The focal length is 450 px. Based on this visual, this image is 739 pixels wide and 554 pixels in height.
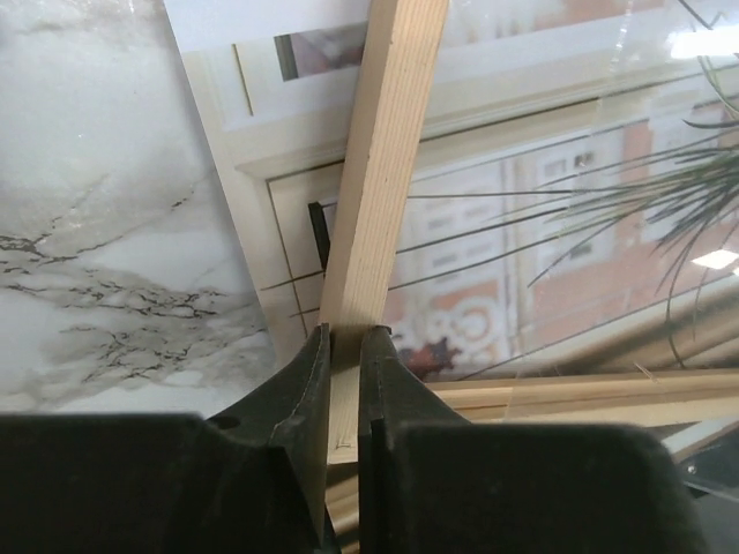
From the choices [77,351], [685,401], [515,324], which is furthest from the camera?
[685,401]

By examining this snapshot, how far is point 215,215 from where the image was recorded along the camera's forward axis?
0.497 ft

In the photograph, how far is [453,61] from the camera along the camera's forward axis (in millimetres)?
153

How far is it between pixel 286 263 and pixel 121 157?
0.204 ft

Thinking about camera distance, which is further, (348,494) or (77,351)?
(348,494)

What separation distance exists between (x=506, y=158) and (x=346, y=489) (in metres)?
0.17

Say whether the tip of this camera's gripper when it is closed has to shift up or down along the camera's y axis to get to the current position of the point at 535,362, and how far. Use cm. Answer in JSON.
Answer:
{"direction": "down", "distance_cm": 2.2}

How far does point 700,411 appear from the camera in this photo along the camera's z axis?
0.859 ft

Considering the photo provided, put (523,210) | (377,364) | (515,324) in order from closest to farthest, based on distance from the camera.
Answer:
(377,364) < (523,210) < (515,324)

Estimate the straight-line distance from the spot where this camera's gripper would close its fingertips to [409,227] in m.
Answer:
0.05

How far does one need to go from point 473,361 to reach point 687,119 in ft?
0.47

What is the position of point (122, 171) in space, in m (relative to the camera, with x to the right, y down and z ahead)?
(-0.076, -0.034, 0.137)

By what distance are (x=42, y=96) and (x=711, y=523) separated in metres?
0.54

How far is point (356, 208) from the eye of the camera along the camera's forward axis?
0.14 metres

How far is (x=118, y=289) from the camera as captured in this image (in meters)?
0.15

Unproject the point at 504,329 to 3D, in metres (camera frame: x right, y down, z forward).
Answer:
(0.061, 0.022, 0.210)

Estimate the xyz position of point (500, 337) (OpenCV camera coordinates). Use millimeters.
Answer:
(60, 26, 212)

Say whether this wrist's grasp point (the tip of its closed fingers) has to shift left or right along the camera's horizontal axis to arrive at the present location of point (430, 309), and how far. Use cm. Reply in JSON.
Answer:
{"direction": "right", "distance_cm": 3.1}

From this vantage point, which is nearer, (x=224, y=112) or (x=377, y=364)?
(x=377, y=364)

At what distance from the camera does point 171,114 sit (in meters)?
0.14

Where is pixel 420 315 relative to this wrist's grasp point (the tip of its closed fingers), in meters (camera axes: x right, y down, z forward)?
(0.027, -0.005, 0.042)

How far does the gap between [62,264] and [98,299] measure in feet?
0.05

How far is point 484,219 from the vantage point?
7.20 inches

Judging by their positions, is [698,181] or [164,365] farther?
[698,181]

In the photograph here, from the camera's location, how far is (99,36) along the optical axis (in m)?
0.12

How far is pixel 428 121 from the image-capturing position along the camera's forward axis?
0.16 meters
